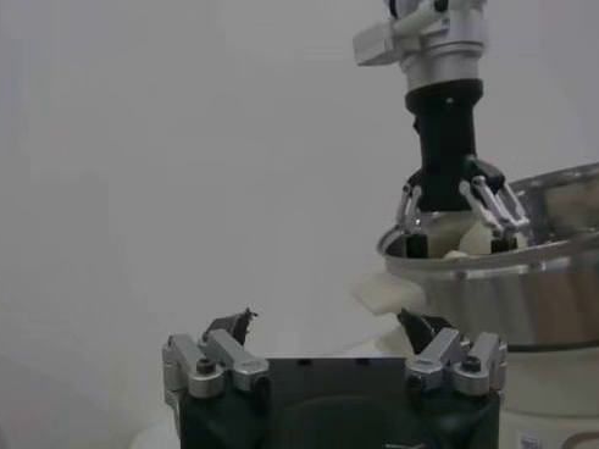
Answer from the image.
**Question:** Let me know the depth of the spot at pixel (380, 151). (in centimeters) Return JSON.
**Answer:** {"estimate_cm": 67.8}

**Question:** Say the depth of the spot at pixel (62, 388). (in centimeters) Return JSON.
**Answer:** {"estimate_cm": 65.9}

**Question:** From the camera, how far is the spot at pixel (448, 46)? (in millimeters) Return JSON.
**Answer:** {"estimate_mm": 332}

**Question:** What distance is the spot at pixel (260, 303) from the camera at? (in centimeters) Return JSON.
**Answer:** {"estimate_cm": 68.3}

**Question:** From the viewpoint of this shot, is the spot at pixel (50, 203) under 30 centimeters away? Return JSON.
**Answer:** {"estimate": false}

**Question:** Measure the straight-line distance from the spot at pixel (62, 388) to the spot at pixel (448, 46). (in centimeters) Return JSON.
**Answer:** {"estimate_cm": 73.8}

